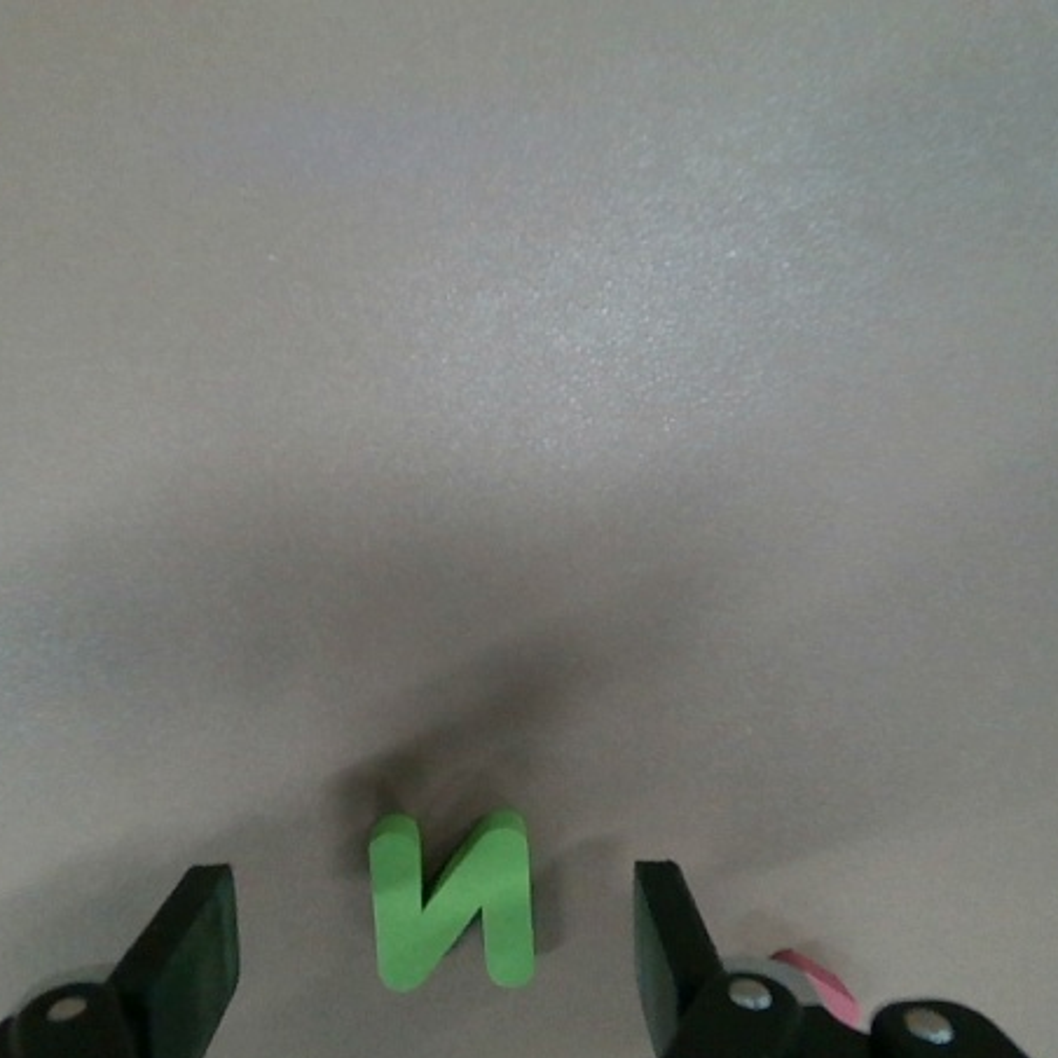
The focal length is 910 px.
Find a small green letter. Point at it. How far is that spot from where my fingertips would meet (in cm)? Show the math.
Where the fingertips would meet: pixel (434, 895), depth: about 16.4 cm
Small green letter: pixel (485, 878), depth: about 16.8 cm
Ahead = object depth - fingertip depth = 16.8 - 16.4 = 0.4 cm
Right of the fingertips: about 0.9 cm
Down from the fingertips: about -0.1 cm
Straight-line distance = sqrt(ahead^2 + right^2 + down^2) = sqrt(0.4^2 + 0.9^2 + (-0.1)^2) = 1.0 cm
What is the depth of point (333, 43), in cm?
15.8
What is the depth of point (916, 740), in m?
0.171
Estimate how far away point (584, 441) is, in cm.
16.6
